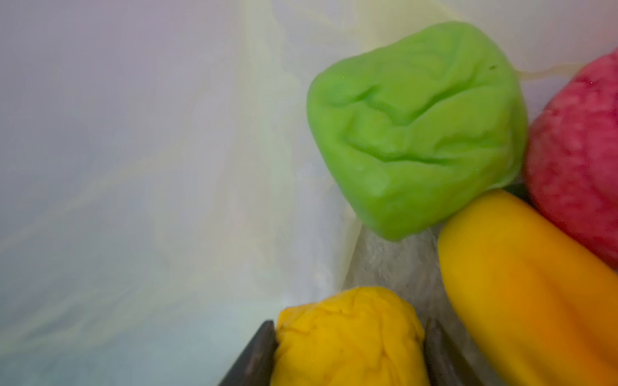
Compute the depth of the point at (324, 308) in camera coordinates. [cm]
approx. 8.7 cm
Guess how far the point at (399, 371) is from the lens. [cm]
approx. 7.4 cm
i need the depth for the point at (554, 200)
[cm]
approx. 8.1 cm
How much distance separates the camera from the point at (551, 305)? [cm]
approx. 7.2 cm
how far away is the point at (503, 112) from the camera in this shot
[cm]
approx. 7.5 cm
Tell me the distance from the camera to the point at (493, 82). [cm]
approx. 7.4 cm
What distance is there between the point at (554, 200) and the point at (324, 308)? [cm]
approx. 7.9 cm
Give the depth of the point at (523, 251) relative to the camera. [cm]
approx. 7.9 cm
